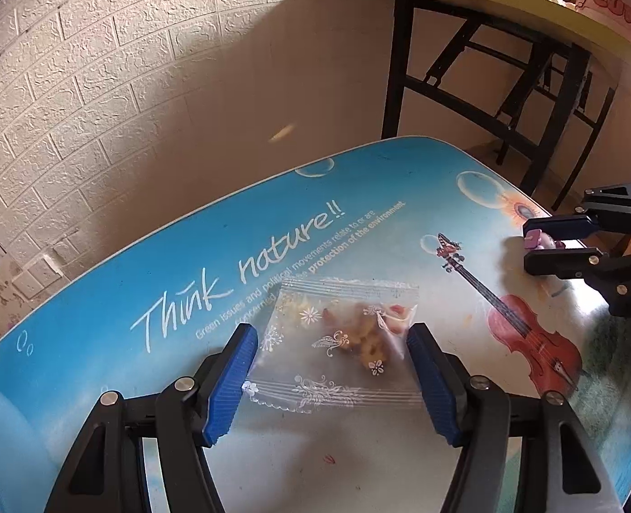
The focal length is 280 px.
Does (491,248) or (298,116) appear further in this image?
(298,116)

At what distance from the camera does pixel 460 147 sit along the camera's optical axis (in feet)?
3.445

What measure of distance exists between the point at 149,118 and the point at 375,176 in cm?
48.9

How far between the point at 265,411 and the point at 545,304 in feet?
0.552

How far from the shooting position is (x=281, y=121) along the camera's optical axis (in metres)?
0.600

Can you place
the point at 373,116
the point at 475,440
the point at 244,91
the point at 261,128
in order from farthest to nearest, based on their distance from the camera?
the point at 373,116 → the point at 261,128 → the point at 244,91 → the point at 475,440

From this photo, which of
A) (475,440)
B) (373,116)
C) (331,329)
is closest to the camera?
(475,440)

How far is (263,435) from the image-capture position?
100 millimetres

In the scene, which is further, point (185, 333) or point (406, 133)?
point (406, 133)

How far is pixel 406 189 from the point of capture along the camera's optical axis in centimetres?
19.7

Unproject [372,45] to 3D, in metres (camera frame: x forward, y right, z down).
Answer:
(0.540, 0.134, -0.527)

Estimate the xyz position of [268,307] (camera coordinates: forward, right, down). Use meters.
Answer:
(0.141, -0.024, 0.026)

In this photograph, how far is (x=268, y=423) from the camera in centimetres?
10.4

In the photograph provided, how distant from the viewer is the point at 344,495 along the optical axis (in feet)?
0.267

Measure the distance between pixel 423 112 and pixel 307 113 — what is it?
445mm

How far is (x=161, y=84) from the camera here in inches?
15.62

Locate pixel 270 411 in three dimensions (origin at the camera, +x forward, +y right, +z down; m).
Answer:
(0.107, -0.020, 0.067)

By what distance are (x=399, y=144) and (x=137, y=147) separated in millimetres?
513

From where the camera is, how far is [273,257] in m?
0.162

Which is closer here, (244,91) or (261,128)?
(244,91)

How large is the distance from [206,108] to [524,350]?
619 mm

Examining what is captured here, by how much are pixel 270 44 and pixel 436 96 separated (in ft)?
1.180

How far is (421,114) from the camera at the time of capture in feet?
2.636
